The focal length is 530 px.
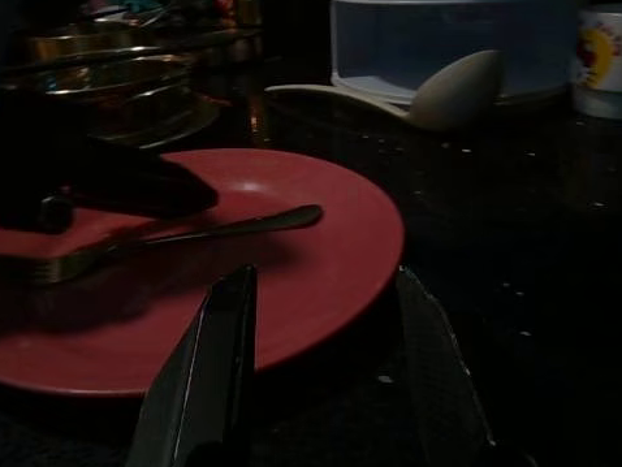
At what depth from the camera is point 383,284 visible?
0.215 m

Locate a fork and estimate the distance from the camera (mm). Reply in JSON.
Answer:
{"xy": [181, 236], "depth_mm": 285}

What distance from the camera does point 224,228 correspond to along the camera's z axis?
0.290 metres

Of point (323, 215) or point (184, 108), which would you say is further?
point (184, 108)

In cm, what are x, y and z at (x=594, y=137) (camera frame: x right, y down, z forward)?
(21.4, -7.3, 40.7)

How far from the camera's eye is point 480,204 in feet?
1.042

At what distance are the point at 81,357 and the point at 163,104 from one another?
10.61 inches

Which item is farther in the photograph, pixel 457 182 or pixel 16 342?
pixel 457 182

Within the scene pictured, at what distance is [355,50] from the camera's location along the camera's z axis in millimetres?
531

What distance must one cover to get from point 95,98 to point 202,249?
192 millimetres

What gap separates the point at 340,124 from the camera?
1.518 feet

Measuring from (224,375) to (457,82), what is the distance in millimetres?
355

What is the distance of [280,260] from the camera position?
263 mm

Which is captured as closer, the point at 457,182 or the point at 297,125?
the point at 457,182

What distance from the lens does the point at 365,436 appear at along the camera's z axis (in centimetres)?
17.7

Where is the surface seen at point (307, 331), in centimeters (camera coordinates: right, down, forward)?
(-0.2, 3.6, 19.8)

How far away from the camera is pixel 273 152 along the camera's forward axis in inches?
13.67

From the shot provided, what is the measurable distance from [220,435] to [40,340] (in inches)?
6.82
